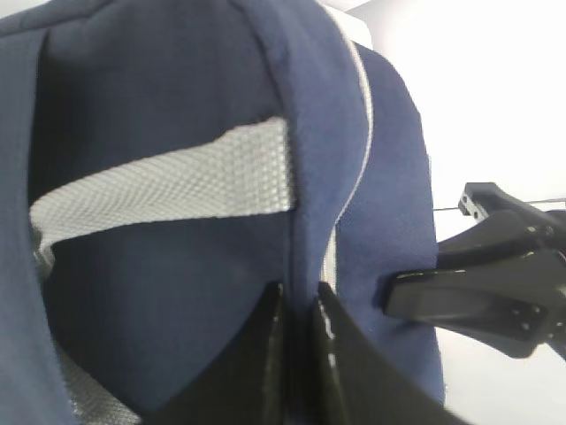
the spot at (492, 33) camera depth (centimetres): 64.8
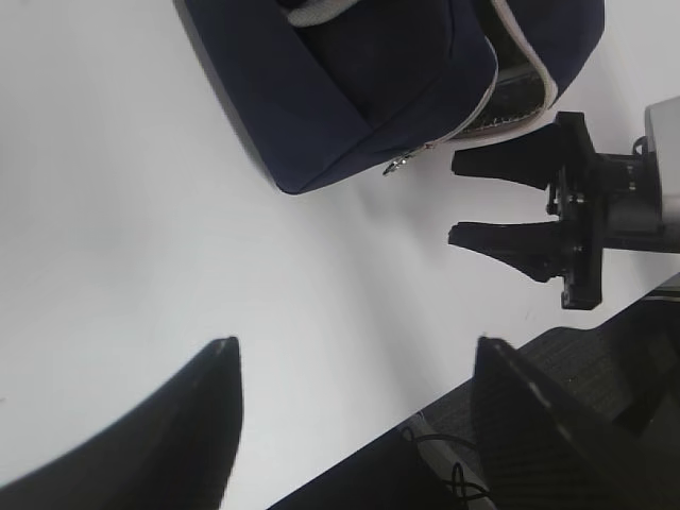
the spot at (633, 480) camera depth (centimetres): 6.6
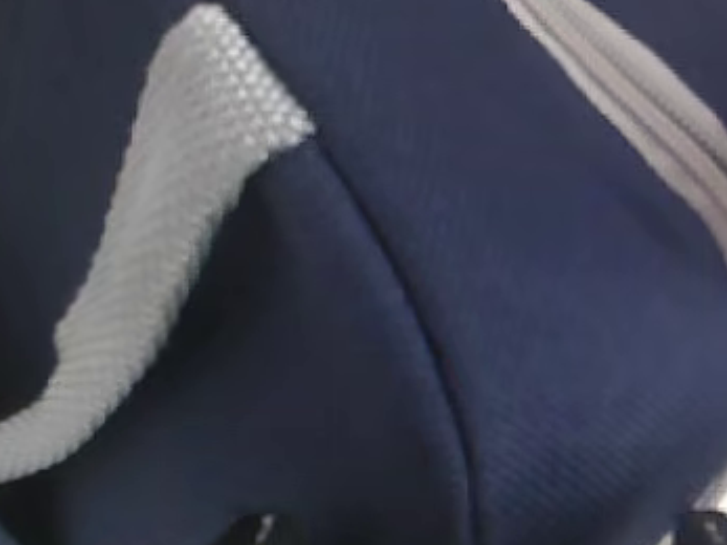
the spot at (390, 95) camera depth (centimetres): 10.2
